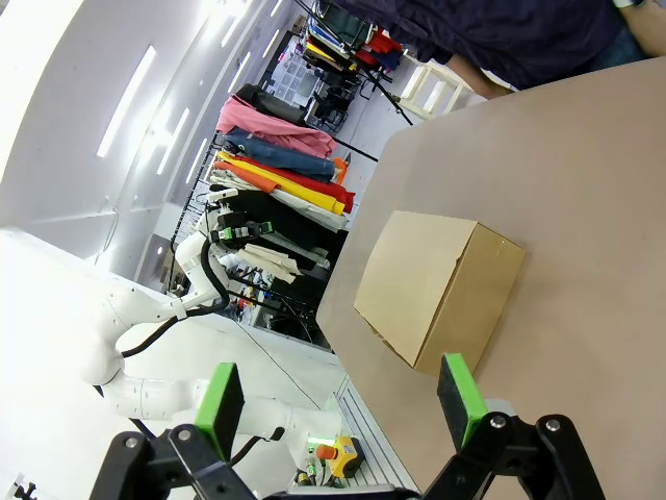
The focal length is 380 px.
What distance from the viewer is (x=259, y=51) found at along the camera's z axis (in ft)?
18.925

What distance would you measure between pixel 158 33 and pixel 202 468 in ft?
12.817

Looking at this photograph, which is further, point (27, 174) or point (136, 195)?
point (136, 195)

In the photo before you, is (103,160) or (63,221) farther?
(103,160)

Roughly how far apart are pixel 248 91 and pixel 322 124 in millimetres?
4403

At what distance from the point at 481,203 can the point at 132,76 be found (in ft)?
11.255

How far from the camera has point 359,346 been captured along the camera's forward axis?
76.1 centimetres

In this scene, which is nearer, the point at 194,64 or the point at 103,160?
the point at 103,160

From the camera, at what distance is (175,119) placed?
4.641 meters

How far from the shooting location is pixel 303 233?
207.9cm

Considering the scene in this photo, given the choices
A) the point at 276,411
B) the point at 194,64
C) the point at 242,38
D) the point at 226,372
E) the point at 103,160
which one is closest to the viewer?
the point at 226,372

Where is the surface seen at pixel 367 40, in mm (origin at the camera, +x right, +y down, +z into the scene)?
(403, -2576, 3964)

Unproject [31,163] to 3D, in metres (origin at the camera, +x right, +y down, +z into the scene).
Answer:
(-1.985, -0.619, 1.856)

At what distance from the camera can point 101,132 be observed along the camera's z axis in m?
2.717

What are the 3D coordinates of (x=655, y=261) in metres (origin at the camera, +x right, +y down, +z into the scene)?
(0.281, 0.004, 0.245)

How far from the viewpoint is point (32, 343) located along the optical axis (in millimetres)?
1321

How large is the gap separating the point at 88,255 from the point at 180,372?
101.62 inches

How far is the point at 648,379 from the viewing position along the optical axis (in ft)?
0.708

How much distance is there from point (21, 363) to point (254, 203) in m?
1.449

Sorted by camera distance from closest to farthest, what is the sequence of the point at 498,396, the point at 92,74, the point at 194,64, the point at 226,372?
the point at 226,372
the point at 498,396
the point at 92,74
the point at 194,64

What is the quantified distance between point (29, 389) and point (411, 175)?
1722 mm

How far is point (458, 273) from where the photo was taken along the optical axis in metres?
0.394

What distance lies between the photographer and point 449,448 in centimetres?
40.9
